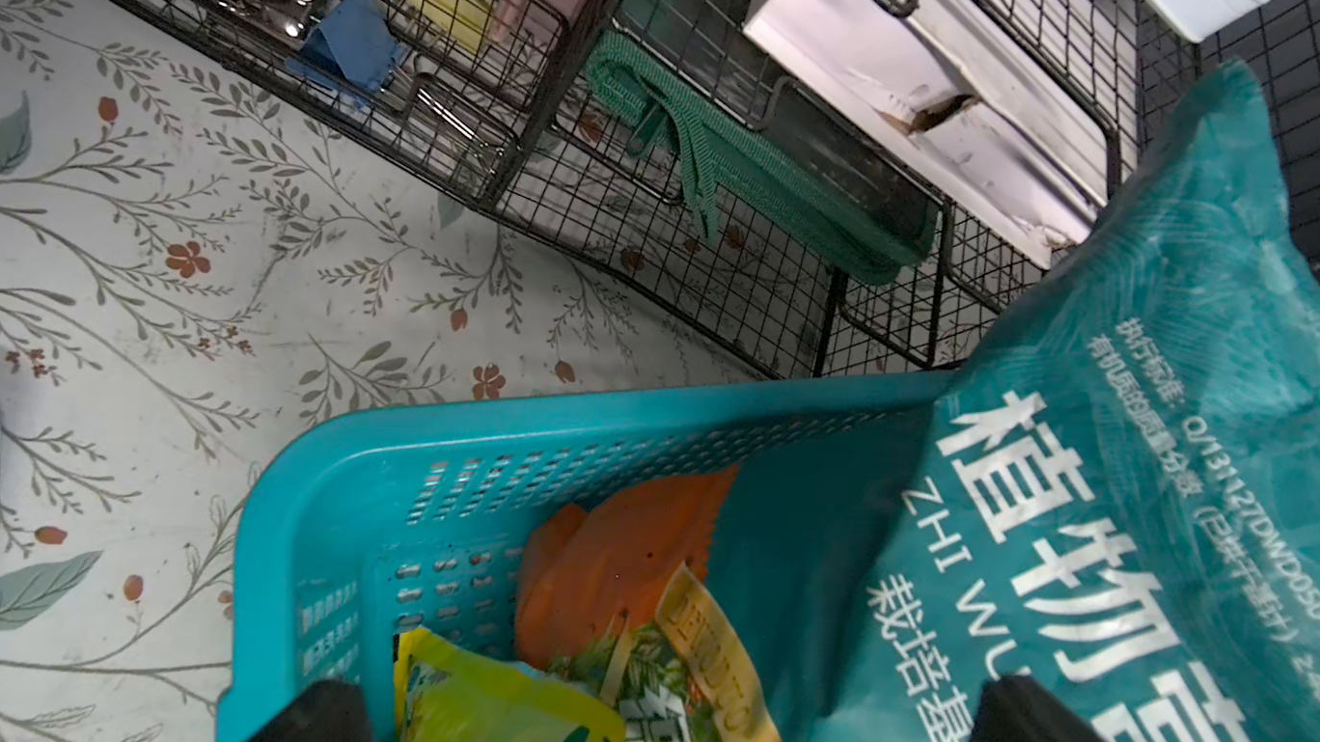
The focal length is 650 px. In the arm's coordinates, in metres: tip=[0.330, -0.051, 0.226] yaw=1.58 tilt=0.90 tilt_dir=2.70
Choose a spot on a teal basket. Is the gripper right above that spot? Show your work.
Teal basket: at (538, 416)
Where the gripper would land: (423, 615)
Gap right in the picture ≈ 0.013 m
Gap up in the picture ≈ 0.061 m
Picture right, in the arm's axes = (cos(yaw), sin(yaw)) = (cos(1.58), sin(1.58)) = (-0.009, 1.000)
Picture up, in the arm's axes = (-sin(yaw), cos(yaw)) = (-1.000, -0.009)
Move = gap right * picture right + gap up * picture up = 0.013 * (-0.009, 1.000) + 0.061 * (-1.000, -0.009) = (-0.061, 0.012) m
New position = tip + move = (0.330, -0.051) + (-0.061, 0.012) = (0.269, -0.039) m
Distance to move = sqrt((-0.061)^2 + 0.012^2) = 0.062 m
Lined up (within 0.02 m)? 0.062 >= 0.02, so no
